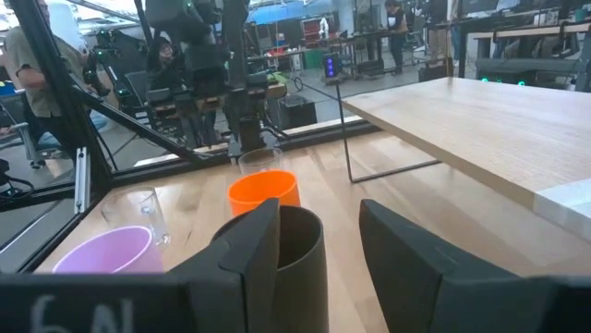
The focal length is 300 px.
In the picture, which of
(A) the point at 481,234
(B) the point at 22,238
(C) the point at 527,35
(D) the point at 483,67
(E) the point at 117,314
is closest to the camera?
(E) the point at 117,314

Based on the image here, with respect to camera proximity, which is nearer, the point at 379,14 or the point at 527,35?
the point at 527,35

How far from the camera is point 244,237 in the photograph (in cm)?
7.4

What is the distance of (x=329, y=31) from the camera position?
12.838 feet

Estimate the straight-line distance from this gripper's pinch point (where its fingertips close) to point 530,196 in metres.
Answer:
0.131

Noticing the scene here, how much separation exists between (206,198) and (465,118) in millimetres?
455

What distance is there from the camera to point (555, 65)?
9.006 feet

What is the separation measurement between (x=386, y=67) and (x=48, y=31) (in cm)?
412.6

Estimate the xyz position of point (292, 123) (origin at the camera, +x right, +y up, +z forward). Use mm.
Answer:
(-30, 375, 2636)

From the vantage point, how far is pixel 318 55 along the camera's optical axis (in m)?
3.959

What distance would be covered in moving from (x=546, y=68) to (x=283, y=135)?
327.9 cm

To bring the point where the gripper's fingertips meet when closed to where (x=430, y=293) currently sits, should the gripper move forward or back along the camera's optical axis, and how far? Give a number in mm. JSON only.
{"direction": "back", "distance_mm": 48}

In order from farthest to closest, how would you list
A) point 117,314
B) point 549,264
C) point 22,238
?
point 22,238 → point 549,264 → point 117,314

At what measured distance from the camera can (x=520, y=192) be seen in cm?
17.0

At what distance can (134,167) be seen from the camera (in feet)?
2.506

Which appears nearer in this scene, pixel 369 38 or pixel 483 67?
pixel 483 67

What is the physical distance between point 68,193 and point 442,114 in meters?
0.797

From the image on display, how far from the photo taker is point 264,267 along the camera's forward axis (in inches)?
3.06

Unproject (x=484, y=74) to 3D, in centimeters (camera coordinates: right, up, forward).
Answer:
(219.1, 106.3, 343.8)

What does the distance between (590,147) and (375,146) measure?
1.582ft

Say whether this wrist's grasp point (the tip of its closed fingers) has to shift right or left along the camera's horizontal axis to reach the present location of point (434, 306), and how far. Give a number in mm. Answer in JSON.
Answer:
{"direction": "right", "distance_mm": 18}

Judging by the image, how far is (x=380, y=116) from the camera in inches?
13.72

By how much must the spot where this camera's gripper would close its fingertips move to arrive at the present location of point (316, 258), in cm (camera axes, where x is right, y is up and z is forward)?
(0.2, -3.7, 7.1)

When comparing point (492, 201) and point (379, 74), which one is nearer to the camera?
point (492, 201)

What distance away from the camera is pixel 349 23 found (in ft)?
12.866

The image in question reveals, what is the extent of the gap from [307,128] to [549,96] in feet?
1.989

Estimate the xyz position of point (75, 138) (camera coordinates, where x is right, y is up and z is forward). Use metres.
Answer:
(-0.486, 0.061, 0.653)
